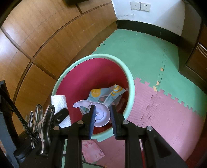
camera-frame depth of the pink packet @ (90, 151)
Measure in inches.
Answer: 11.5
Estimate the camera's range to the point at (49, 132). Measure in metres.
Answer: 0.059
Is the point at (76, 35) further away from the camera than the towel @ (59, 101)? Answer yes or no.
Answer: yes
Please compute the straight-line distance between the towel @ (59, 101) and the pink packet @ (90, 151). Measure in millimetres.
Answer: 324
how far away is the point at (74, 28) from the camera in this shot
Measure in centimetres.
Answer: 36.8
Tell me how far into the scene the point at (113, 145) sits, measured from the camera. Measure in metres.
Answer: 0.328
